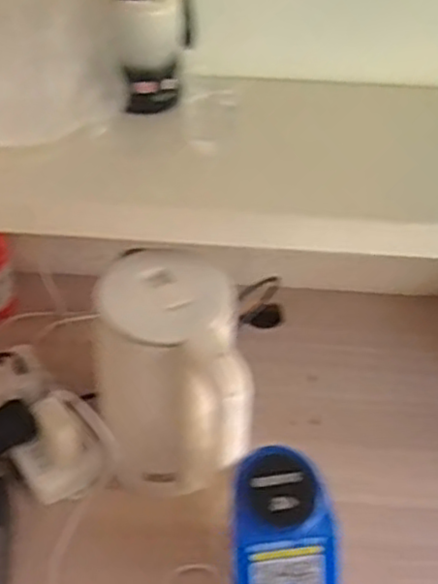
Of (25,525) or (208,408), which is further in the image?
(25,525)

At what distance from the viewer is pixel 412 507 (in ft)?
2.521

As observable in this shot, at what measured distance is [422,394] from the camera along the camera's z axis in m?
0.871

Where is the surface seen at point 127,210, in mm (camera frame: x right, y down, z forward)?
(-86, -77, 676)

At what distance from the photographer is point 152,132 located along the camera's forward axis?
687 millimetres

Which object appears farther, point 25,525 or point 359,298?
point 359,298

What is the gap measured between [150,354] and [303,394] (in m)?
0.304

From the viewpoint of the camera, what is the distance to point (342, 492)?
0.771 metres

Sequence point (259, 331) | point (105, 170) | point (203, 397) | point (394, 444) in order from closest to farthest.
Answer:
point (203, 397), point (105, 170), point (394, 444), point (259, 331)

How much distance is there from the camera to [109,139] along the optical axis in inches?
26.52

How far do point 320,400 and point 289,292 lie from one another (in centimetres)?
17.3

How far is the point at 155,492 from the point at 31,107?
0.400m

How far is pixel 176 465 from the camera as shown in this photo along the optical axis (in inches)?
27.68

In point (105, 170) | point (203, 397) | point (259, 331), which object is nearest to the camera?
point (203, 397)

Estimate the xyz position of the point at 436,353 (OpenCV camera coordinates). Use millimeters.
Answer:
(270, 76, 905)

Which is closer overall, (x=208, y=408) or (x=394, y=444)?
(x=208, y=408)

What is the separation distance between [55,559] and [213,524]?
0.153m

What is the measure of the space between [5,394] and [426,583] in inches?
18.42

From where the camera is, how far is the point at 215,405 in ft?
1.998

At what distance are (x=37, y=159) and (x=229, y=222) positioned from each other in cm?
18.9

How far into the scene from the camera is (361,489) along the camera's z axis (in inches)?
30.56

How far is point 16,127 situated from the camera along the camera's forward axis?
2.180ft

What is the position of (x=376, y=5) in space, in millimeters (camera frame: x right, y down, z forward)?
(272, -495, 1244)
